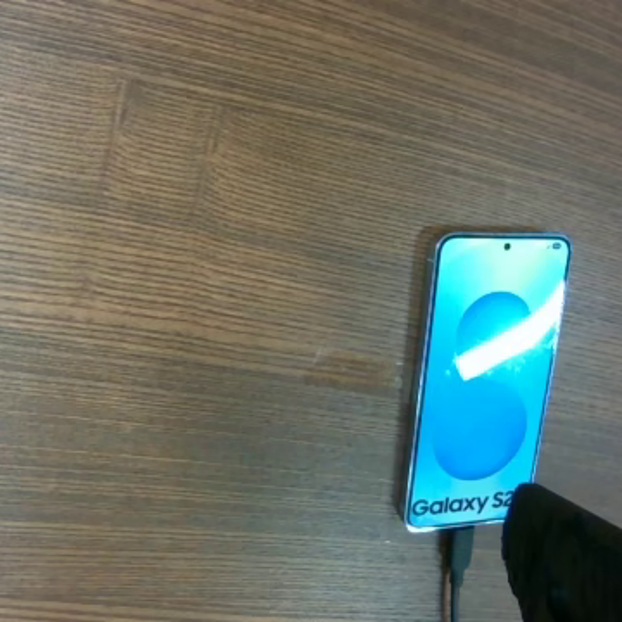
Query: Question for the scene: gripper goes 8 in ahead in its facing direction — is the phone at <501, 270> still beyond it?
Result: No.
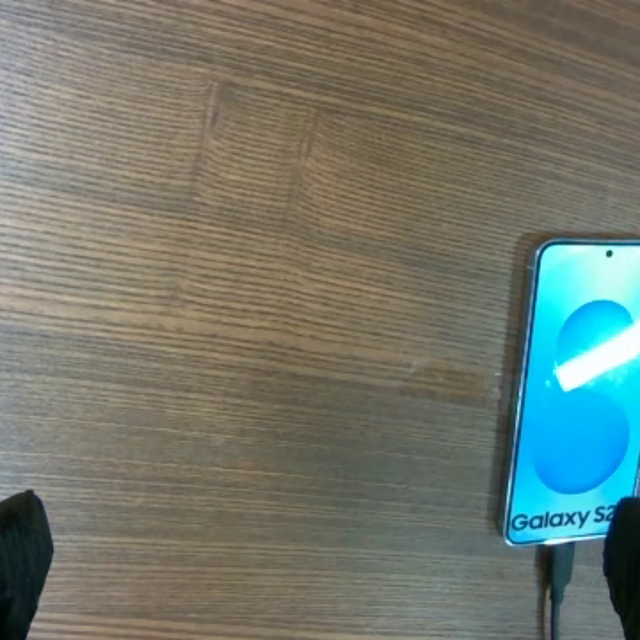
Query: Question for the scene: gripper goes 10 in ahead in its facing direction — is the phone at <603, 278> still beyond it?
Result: No.
